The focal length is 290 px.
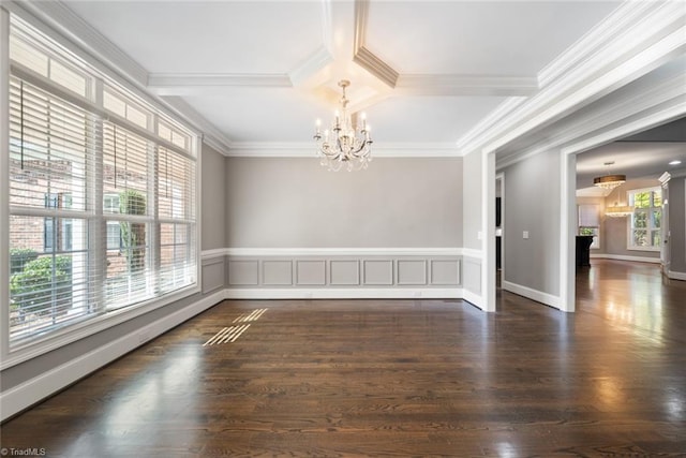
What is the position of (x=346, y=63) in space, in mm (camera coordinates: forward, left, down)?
(2475, -32, -1406)

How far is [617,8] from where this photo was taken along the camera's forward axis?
1955mm

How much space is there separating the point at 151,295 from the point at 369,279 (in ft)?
10.5

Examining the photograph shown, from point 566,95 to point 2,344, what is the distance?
15.5ft

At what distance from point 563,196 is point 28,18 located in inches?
239

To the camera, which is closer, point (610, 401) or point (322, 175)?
point (610, 401)

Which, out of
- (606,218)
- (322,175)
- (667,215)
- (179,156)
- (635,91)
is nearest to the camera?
(635,91)

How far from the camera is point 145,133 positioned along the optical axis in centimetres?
314

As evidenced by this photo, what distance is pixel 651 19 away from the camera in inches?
74.4

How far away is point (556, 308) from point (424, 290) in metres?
1.97

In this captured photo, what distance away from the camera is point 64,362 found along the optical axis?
7.36 feet

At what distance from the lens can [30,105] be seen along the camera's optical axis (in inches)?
78.4

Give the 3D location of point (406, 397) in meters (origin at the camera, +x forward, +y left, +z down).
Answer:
(2.14, -0.47, 1.24)

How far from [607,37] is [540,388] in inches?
106

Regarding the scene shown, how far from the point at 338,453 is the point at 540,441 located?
3.90ft

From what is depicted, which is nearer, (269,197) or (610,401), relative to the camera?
(610,401)

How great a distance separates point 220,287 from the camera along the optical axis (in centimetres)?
494

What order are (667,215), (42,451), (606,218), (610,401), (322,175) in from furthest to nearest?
(606,218) → (667,215) → (322,175) → (610,401) → (42,451)

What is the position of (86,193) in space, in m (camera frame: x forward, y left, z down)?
(2.45, 2.16, -0.30)

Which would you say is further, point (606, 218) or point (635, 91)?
point (606, 218)

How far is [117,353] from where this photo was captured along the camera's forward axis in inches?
107

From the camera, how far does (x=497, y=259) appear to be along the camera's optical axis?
9.21m

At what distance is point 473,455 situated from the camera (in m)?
1.61
